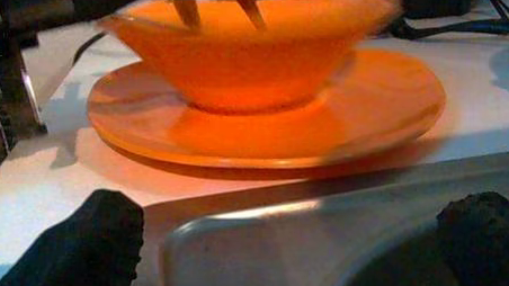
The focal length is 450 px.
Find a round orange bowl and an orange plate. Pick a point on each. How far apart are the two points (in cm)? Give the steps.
Round orange bowl: at (229, 65), depth ≈ 22.6 cm
Orange plate: at (386, 98), depth ≈ 27.2 cm
Gap in the image plane ≈ 9.1 cm
Depth gap = 27.2 - 22.6 = 4.6 cm
Total distance = √(gap in the image plane² + depth gap²) = √(9.1² + 4.6²) = 10.2 cm
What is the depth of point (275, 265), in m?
0.154
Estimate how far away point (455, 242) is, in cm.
9.2
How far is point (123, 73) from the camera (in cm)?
32.2
